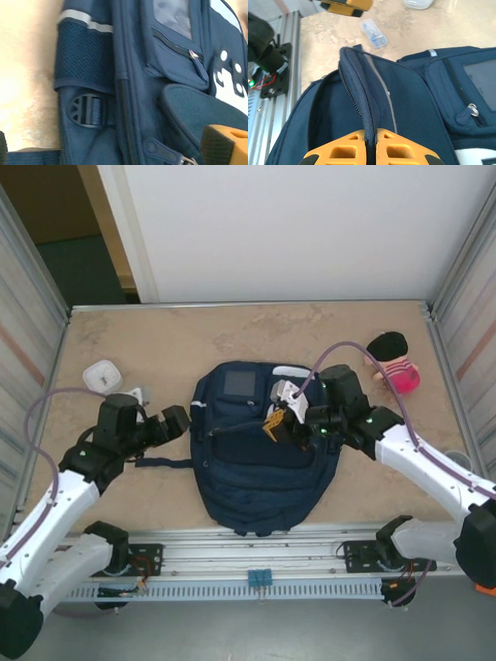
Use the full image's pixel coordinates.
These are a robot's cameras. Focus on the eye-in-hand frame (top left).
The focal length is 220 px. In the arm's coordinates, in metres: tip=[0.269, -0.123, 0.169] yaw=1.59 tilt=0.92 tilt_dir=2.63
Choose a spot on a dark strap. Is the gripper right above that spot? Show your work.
Dark strap: at (29, 164)
Spot straight below the gripper: (15, 129)
Error right in the picture: about 0.016 m
Error up in the picture: about -0.033 m
Picture right, in the arm's axes = (cos(yaw), sin(yaw)) = (cos(1.59), sin(1.59)) = (-0.019, 1.000)
Picture up, in the arm's axes = (-sin(yaw), cos(yaw)) = (-1.000, -0.019)
Move = error right * picture right + error up * picture up = 0.016 * (-0.019, 1.000) + (-0.033) * (-1.000, -0.019) = (0.033, 0.017) m
New position = tip + move = (0.269, -0.123) + (0.033, 0.017) = (0.302, -0.106) m
Length of the move = sqrt(0.033^2 + 0.017^2) = 0.037 m
Lined up (within 0.02 m)? 0.037 >= 0.02, so no
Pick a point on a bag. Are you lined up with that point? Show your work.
Bag: at (146, 64)
Spot straight below the gripper: (15, 129)
Error right in the picture: about 0.097 m
Error up in the picture: about 0.062 m
Picture right, in the arm's axes = (cos(yaw), sin(yaw)) = (cos(1.59), sin(1.59)) = (-0.019, 1.000)
Picture up, in the arm's axes = (-sin(yaw), cos(yaw)) = (-1.000, -0.019)
Move = error right * picture right + error up * picture up = 0.097 * (-0.019, 1.000) + 0.062 * (-1.000, -0.019) = (-0.064, 0.096) m
New position = tip + move = (0.269, -0.123) + (-0.064, 0.096) = (0.205, -0.027) m
Length of the move = sqrt((-0.064)^2 + 0.096^2) = 0.115 m
Lined up (within 0.02 m)? 0.115 >= 0.02, so no
